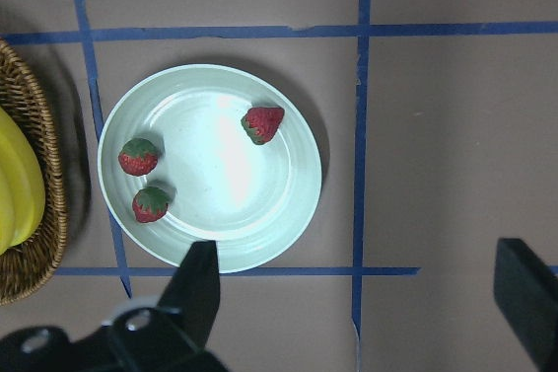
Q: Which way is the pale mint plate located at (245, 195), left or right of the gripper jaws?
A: To reach the pale mint plate located at (245, 195), the hand has to go left.
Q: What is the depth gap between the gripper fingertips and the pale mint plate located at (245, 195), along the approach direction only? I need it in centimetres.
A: Looking down the gripper's axis, the fingertips are behind the pale mint plate located at (245, 195) by 26.2 cm.
